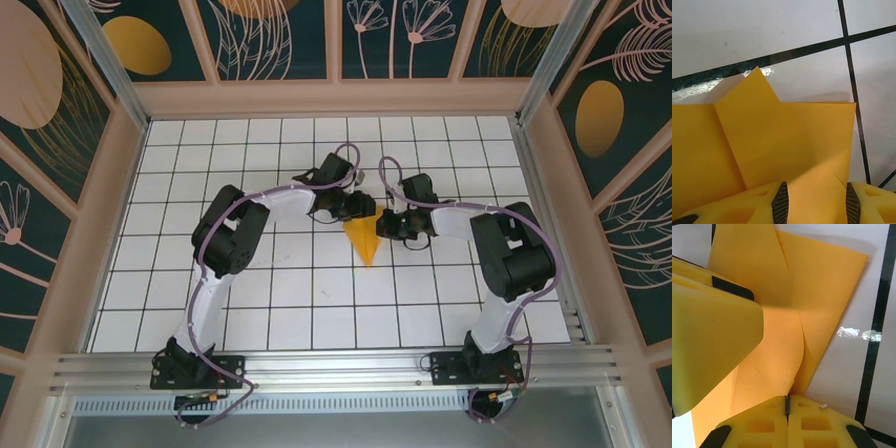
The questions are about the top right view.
Prompt: my fingertips and the paper at (776, 137), less than 0.6 inches apart?
A: Yes B: No
Response: B: No

